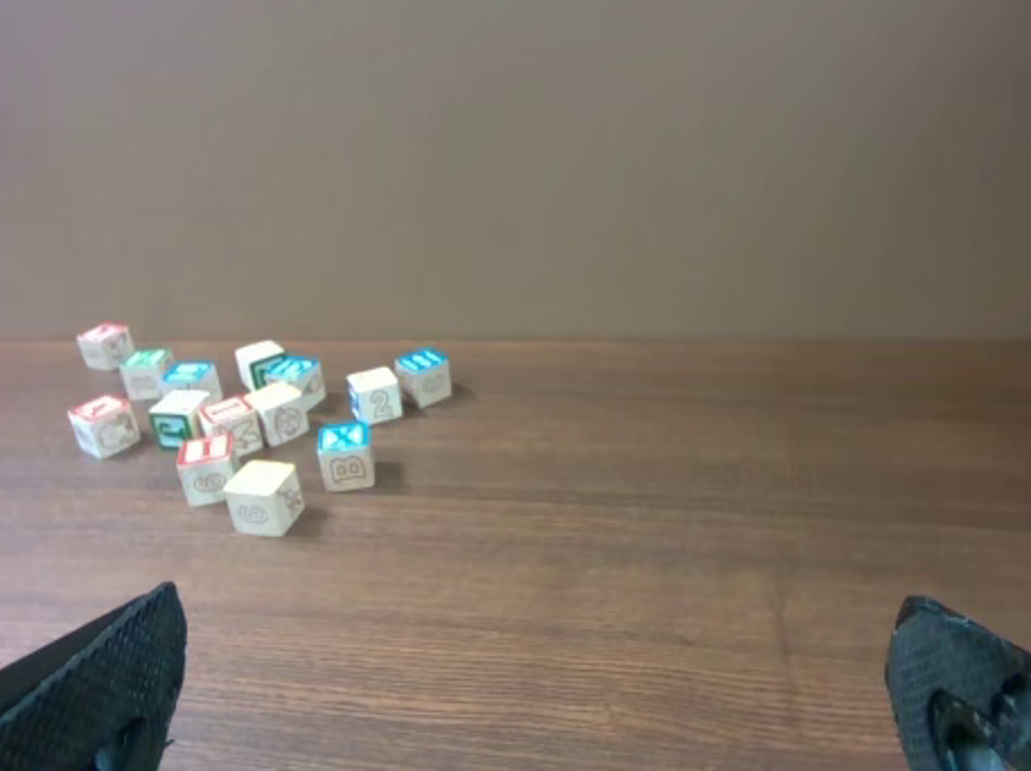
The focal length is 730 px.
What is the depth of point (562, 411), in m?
0.514
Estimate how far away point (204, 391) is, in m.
0.528
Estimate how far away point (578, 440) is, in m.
0.479
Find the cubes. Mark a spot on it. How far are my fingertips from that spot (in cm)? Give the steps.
Where the fingertips would meet: at (535, 631), depth ≈ 9.5 cm
Cubes: at (265, 494), depth ≈ 39.6 cm
Ahead = object depth − fingertip depth = 39.6 − 9.5 = 30.1 cm
Right of the fingertips ≈ -14.7 cm
Down from the fingertips ≈ 3.7 cm
Distance = √(ahead² + right² + down²) = √(30.1² + (-14.7)² + 3.7²) = 33.7 cm
